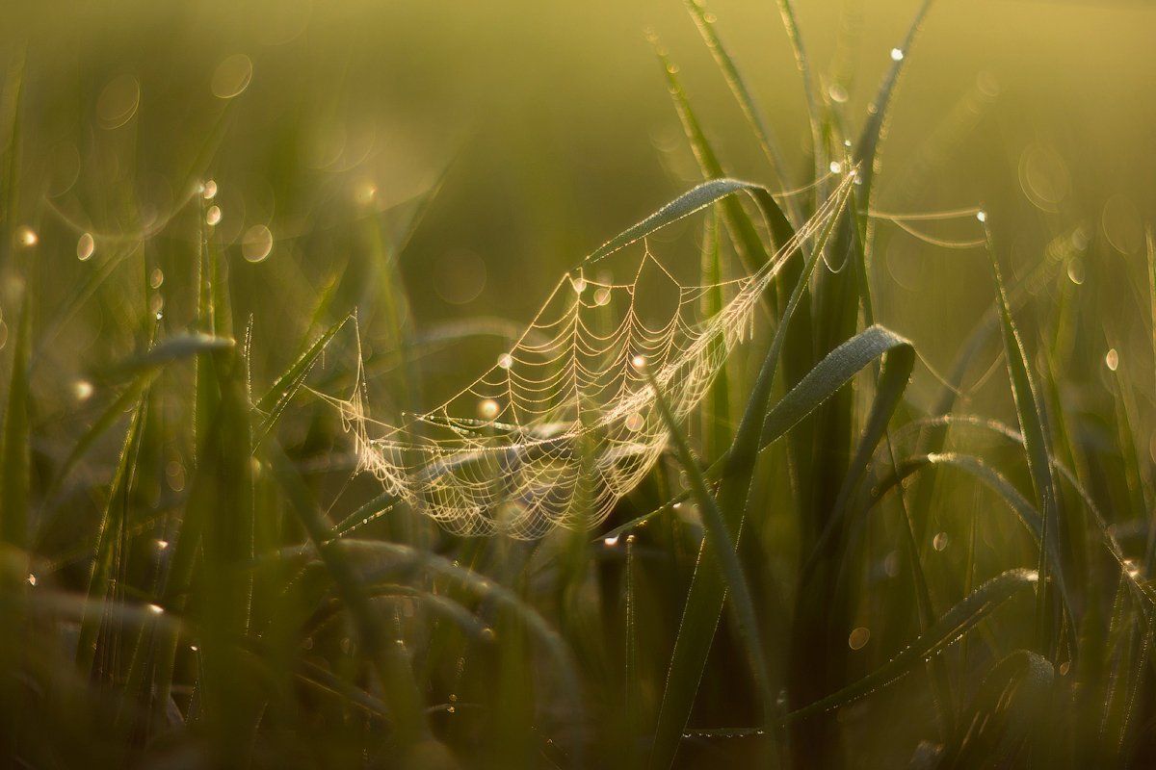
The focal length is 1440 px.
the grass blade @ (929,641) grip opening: 0.2 inches
